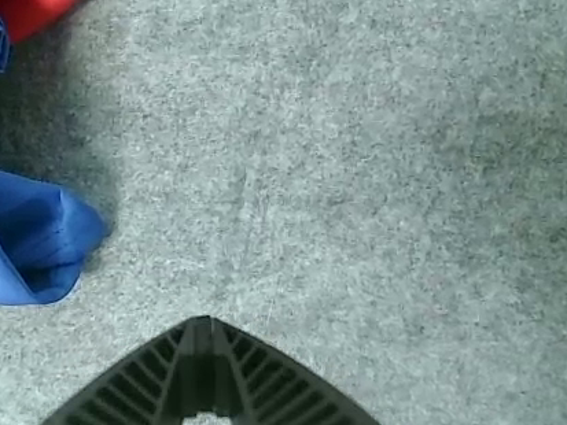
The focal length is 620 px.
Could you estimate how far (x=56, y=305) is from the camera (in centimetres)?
28.5

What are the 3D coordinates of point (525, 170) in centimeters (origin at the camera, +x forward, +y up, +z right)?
(26.8, 1.7, 10.1)

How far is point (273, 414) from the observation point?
0.098 m

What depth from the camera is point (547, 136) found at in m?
0.267

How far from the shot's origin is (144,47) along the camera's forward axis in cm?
28.4

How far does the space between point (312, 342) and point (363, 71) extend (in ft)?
0.396

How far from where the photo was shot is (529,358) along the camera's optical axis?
26.6 cm

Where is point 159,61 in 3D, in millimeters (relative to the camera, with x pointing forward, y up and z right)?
(283, 70, -57)

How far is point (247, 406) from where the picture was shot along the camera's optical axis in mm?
100

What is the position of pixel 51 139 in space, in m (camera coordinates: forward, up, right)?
(0.288, 0.035, -0.109)

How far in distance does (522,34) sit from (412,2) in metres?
0.048

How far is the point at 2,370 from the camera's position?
11.31 inches

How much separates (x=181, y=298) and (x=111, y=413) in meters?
0.181

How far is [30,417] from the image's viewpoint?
0.936ft

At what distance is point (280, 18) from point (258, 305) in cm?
12.8

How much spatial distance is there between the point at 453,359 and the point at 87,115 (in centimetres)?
19.8

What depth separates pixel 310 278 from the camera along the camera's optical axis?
0.274 meters

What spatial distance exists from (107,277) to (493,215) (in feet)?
0.569
